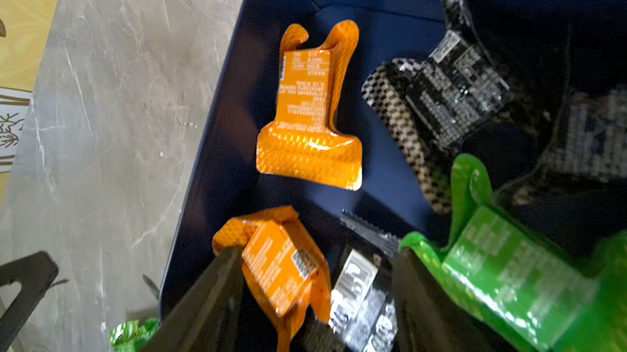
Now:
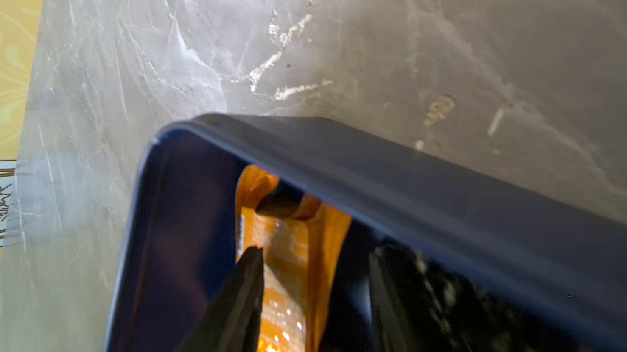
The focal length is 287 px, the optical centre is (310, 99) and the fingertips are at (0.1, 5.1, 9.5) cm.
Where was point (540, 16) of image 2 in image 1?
out of view
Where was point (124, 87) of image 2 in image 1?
[168, 5]
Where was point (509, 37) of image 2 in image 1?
out of view
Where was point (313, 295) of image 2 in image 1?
[330, 93]
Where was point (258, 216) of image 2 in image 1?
[296, 53]
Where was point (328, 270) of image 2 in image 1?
[338, 84]
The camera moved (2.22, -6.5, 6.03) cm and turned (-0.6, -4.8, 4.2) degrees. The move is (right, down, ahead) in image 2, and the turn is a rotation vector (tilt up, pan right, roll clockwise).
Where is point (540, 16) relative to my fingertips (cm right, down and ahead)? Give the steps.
Same point in image 1: out of view, so can't triangulate
Depth by eye ≈ 8.1 cm
Right of the camera = (x - centre x) * depth / focal length = (540 - 310) * 8.1 / 287 = 6.5 cm
Down from the camera = (y - centre y) * depth / focal length = (16 - 99) * 8.1 / 287 = -2.3 cm
From the fingertips = (right, down, depth) - fingertips = (6.5, -2.3, 8.1) - (0.1, 5.1, 9.5) = (6.4, -7.4, -1.4) cm
Would the fingertips close on that exact spot? no
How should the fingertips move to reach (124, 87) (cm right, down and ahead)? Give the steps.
Same point in image 1: (168, 5)
Lens distortion: small, but non-square pixels can throw off triangulation
Depth by eye ≈ 20.6 cm
Right of the camera = (x - centre x) * depth / focal length = (124 - 310) * 20.6 / 287 = -13.4 cm
Down from the camera = (y - centre y) * depth / focal length = (87 - 99) * 20.6 / 287 = -0.9 cm
From the fingertips = (right, down, depth) - fingertips = (-13.4, -0.9, 20.6) - (0.1, 5.1, 9.5) = (-13.5, -6.0, 11.1) cm
Would the fingertips close on that exact spot? no
